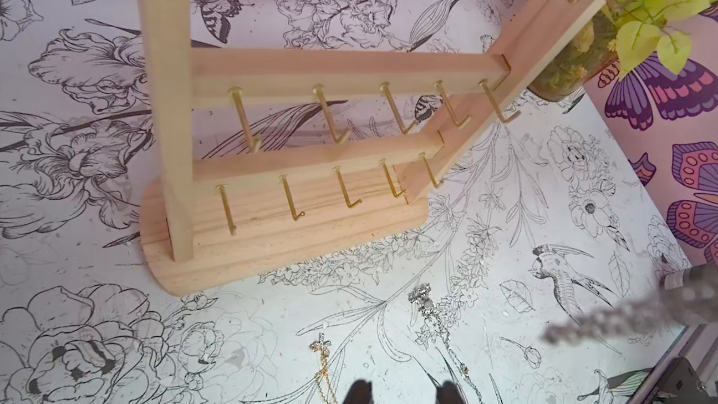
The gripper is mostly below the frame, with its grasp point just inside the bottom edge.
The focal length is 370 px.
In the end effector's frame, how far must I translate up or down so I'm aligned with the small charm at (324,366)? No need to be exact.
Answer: Go 7 in down.
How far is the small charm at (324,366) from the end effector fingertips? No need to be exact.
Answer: That's about 9 in.
